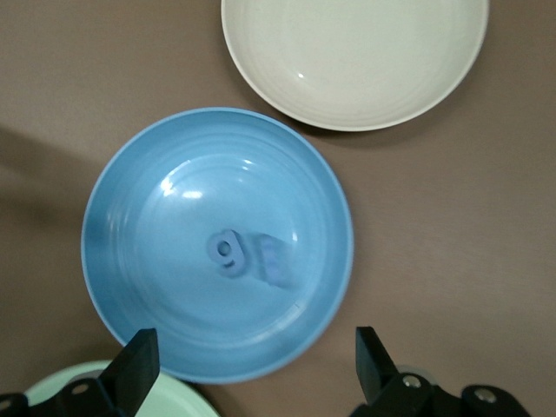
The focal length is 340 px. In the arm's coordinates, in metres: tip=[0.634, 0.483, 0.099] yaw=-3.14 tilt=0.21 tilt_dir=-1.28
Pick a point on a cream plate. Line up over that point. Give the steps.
Cream plate: at (339, 64)
Going straight down, the gripper lands at: (272, 298)
Error right in the image ~ 0.056 m
Error up in the image ~ 0.186 m
Image right, in the arm's axes = (cos(yaw), sin(yaw)) = (cos(-3.14), sin(-3.14)) = (-1.000, -0.002)
Image up, in the arm's axes = (-sin(yaw), cos(yaw)) = (0.002, -1.000)
Move = error right * image right + error up * image up = 0.056 * (-1.000, -0.002) + 0.186 * (0.002, -1.000) = (-0.056, -0.186) m
Target = tip + move = (0.634, 0.483) + (-0.056, -0.186) = (0.578, 0.297) m
Distance to move = sqrt((-0.056)**2 + (-0.186)**2) = 0.194 m
Lined up to begin with (within 0.02 m)? 0.194 >= 0.02, so no
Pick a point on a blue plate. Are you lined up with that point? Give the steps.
Blue plate: at (217, 239)
Going straight down, the gripper lands at: (272, 298)
Error right in the image ~ -0.041 m
Error up in the image ~ 0.046 m
Image right, in the arm's axes = (cos(yaw), sin(yaw)) = (cos(-3.14), sin(-3.14)) = (-1.000, -0.002)
Image up, in the arm's axes = (-sin(yaw), cos(yaw)) = (0.002, -1.000)
Move = error right * image right + error up * image up = -0.041 * (-1.000, -0.002) + 0.046 * (0.002, -1.000) = (0.041, -0.046) m
Target = tip + move = (0.634, 0.483) + (0.041, -0.046) = (0.675, 0.437) m
Distance to move = sqrt(0.041**2 + (-0.046)**2) = 0.062 m
Lined up (within 0.02 m)? 0.062 >= 0.02, so no
